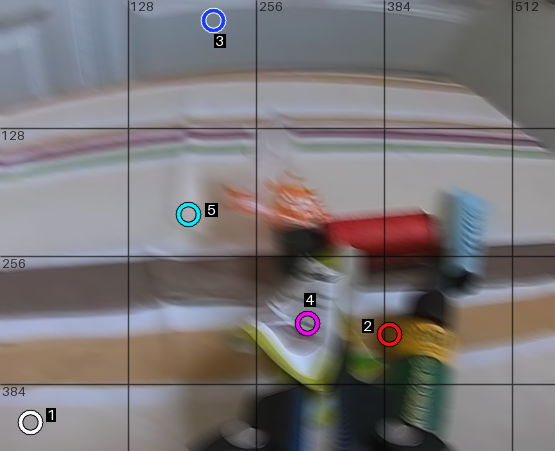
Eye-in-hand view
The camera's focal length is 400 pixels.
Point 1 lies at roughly 117 mm from the camera.
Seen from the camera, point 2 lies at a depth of 151 mm.
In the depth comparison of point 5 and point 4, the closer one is point 4.
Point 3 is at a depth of 582 mm.
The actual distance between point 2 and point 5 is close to 118 mm.
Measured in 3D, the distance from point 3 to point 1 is 618 mm.
